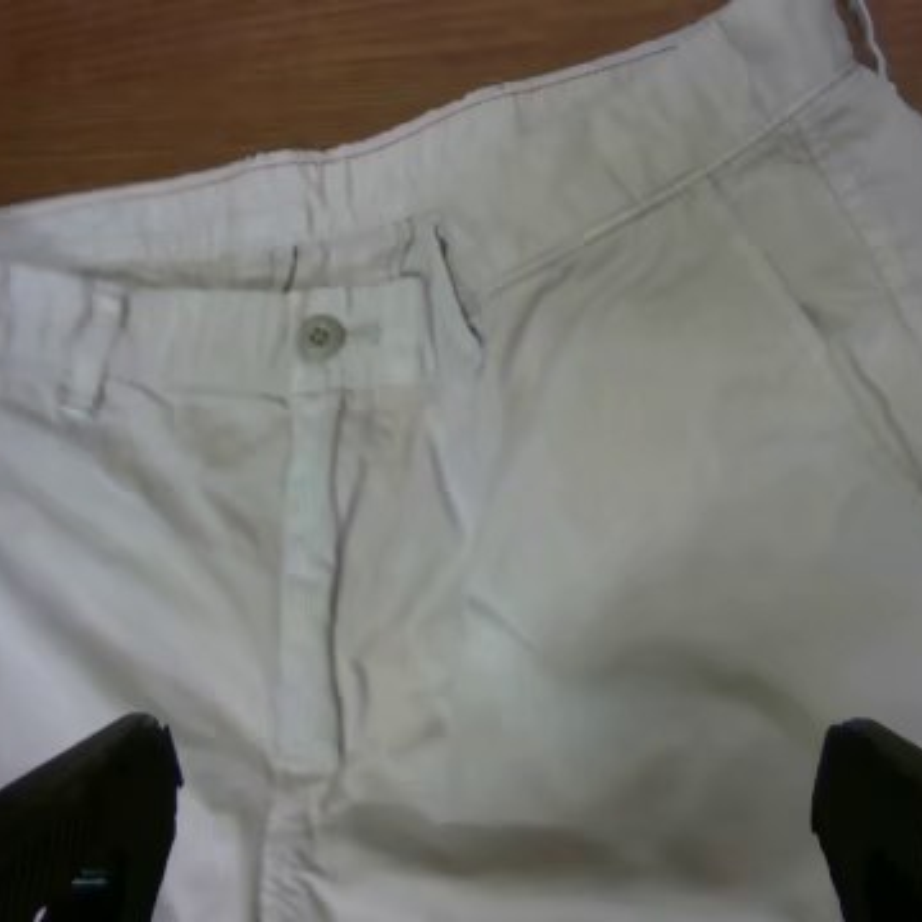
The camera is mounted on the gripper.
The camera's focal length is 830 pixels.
1. Answer right or left: which side of the gripper is the button near (323,334) on in the image?
left
2. Which way along the image's horizontal axis does the button near (323,334) need to go to meet the beige shorts near (498,452)? Reply with left or right.
right
